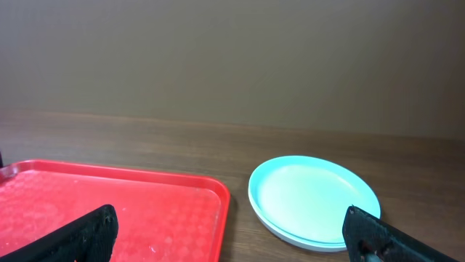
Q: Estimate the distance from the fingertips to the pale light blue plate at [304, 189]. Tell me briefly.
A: Looks like 31.9 centimetres.
